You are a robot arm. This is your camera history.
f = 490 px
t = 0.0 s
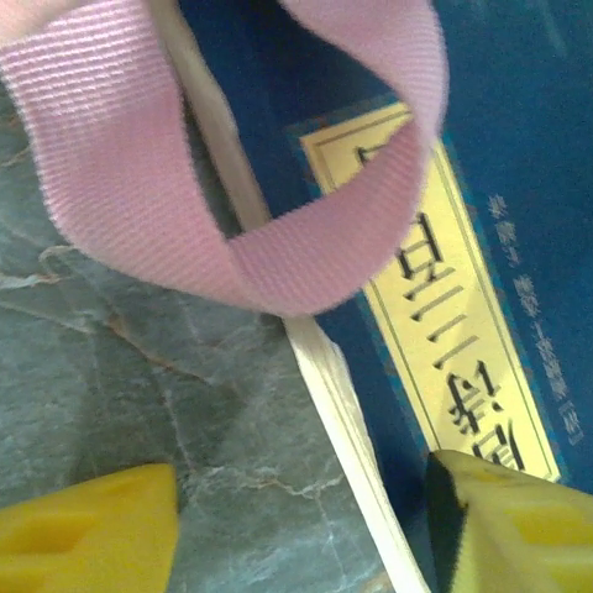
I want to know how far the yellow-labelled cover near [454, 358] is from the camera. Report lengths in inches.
around 4.3 inches
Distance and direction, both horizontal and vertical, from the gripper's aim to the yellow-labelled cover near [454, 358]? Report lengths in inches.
right 1.3 inches, then up 0.5 inches
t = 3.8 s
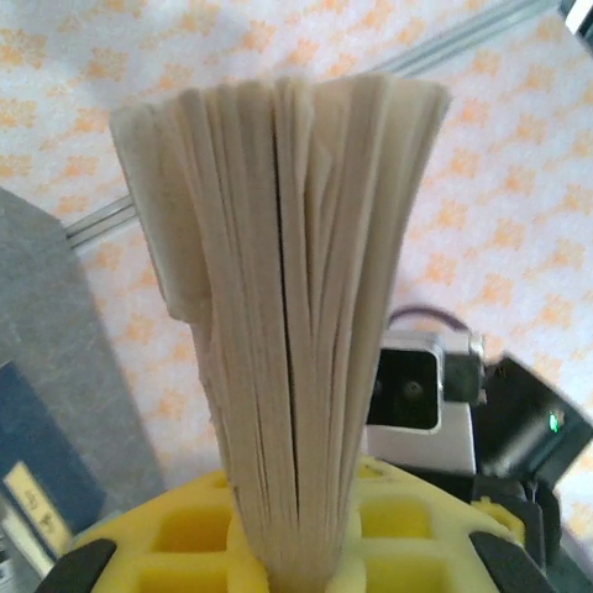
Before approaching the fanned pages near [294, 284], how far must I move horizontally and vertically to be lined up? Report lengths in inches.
left 0.1 inches, then up 2.0 inches
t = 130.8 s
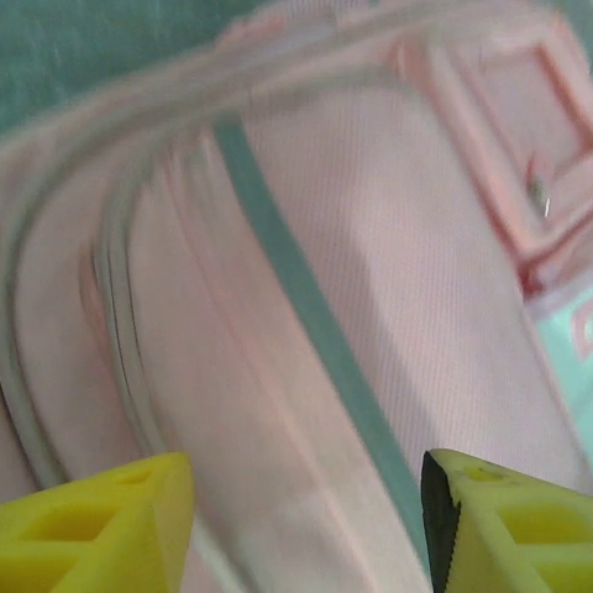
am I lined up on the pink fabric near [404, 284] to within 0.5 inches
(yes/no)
no
